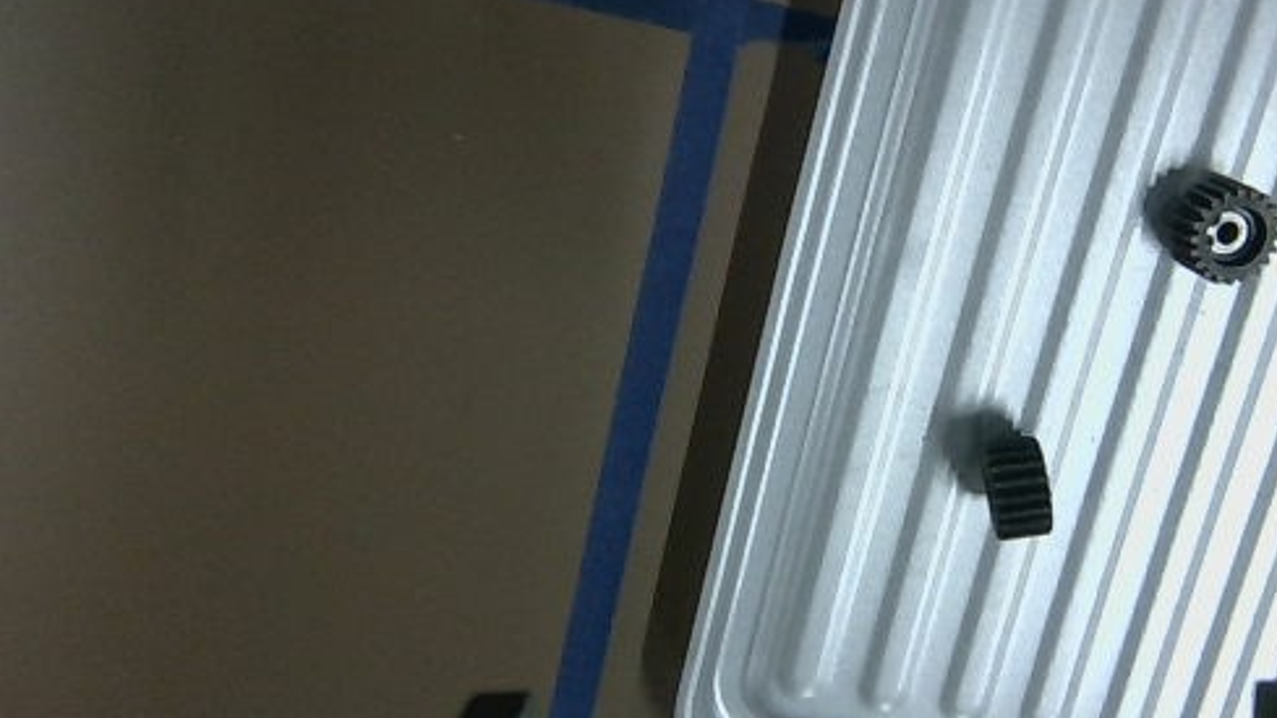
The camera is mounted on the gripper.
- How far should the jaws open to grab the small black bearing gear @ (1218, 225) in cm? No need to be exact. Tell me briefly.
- I'd put it at 3 centimeters.
